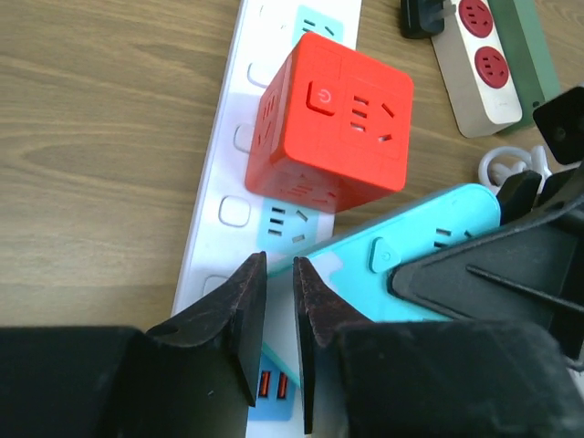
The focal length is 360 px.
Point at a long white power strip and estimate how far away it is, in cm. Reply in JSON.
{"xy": [235, 223], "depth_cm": 18.3}
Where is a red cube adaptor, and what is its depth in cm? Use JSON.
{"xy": [329, 151], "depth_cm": 14.7}
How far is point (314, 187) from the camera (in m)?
0.168
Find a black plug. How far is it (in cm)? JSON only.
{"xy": [422, 15], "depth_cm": 27.7}
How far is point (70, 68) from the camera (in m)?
0.194
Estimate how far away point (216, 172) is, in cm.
18.3
